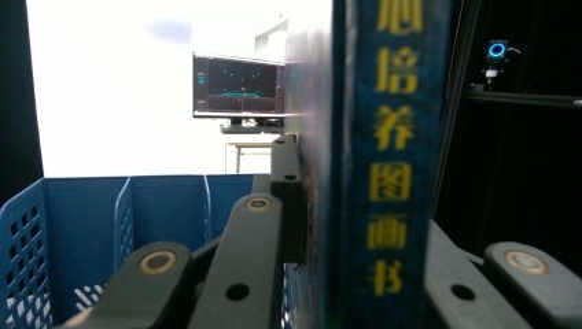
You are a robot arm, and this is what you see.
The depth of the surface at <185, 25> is 1.54m.
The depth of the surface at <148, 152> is 1.51m.
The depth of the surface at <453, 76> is 1.41m.
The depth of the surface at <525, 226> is 1.35m.
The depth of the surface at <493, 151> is 1.37m.
